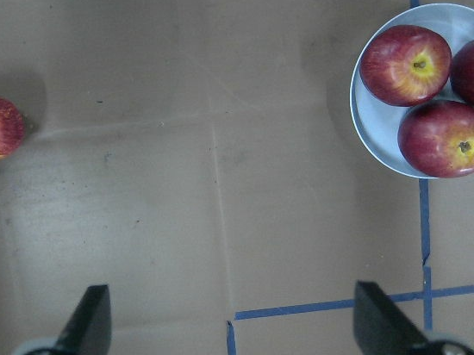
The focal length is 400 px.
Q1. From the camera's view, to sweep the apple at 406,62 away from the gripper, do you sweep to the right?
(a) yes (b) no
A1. a

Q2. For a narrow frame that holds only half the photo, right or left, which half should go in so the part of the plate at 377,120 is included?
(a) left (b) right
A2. b

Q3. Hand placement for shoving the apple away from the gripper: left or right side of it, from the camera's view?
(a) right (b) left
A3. b

